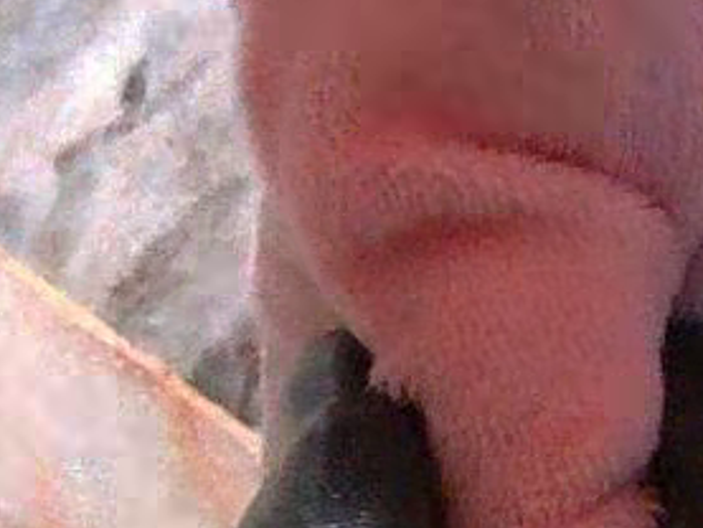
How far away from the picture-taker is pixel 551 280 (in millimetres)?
71

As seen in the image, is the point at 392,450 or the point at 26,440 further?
the point at 26,440

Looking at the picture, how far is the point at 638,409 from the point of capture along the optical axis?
0.224 feet

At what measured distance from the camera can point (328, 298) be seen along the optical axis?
8.3cm

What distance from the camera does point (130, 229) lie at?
0.45 meters

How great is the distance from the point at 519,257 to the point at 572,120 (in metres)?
0.01

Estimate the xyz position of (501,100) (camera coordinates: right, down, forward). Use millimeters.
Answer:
(11, -12, 74)

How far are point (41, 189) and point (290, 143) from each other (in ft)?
1.32

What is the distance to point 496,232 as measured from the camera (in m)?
0.07

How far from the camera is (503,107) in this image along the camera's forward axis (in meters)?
0.07

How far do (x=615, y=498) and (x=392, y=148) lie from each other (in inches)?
1.16

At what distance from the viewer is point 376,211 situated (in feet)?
0.25

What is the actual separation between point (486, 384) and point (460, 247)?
0.01 metres

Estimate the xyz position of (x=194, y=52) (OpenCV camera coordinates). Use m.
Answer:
(-0.069, -0.094, 0.480)

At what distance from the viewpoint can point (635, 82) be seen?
73 millimetres

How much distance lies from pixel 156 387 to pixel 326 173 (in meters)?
0.37

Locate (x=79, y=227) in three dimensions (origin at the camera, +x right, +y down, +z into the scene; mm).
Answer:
(-115, -15, 456)

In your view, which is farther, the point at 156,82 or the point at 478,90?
the point at 156,82

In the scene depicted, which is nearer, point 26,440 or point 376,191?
point 376,191

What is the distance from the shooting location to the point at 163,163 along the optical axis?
0.46m
